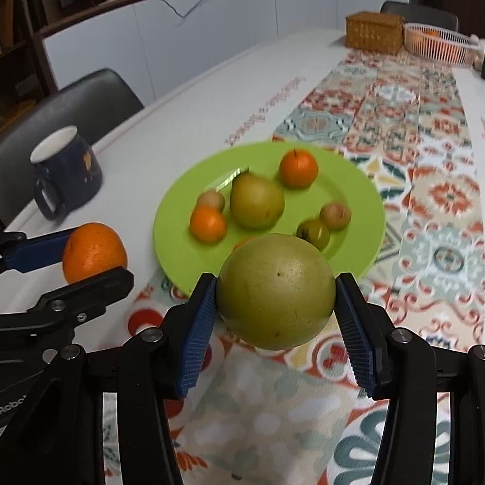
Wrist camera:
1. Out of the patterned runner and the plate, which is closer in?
the patterned runner
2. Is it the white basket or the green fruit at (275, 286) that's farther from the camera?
the white basket
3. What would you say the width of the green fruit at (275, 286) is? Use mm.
~45 mm
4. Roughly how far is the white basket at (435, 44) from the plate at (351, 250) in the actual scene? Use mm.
~739 mm
